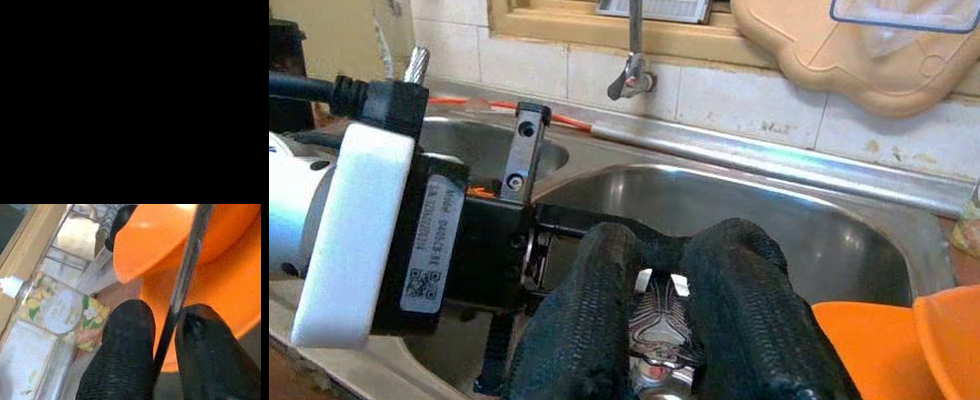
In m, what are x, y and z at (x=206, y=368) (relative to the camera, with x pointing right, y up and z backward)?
(0.016, -0.014, -0.067)

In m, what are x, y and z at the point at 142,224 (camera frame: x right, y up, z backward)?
(0.013, 0.084, -0.333)

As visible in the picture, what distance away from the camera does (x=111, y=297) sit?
0.50 meters

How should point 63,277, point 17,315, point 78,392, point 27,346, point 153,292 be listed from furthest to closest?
point 63,277 → point 27,346 → point 17,315 → point 153,292 → point 78,392

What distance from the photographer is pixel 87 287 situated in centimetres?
56.7

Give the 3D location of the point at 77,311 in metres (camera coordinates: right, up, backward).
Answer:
(-0.076, -0.014, -0.447)

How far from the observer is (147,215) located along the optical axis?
1.098 feet

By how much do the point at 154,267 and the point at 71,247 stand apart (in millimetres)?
376

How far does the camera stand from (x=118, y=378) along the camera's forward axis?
2.47 inches

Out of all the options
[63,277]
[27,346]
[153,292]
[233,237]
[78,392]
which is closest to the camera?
[78,392]

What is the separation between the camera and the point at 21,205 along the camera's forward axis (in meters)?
0.72

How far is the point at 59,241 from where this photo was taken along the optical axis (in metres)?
0.55

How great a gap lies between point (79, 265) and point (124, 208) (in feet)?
0.67

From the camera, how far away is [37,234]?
2.101 ft

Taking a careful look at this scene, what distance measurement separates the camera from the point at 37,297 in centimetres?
43.0

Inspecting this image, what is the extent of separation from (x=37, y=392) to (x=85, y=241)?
25.8cm

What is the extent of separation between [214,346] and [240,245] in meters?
0.17

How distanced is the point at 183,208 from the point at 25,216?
0.49m

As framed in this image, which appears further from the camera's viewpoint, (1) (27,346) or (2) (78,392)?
(1) (27,346)

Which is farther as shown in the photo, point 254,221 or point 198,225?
point 254,221

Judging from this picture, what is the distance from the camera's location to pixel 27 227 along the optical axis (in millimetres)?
670

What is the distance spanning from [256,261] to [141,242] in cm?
13.9

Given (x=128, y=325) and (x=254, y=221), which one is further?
(x=254, y=221)
